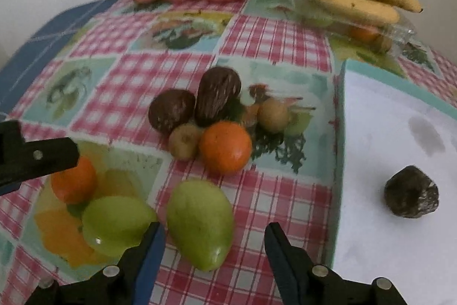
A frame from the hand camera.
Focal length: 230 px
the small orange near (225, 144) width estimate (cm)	3.3
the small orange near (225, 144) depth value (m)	0.140
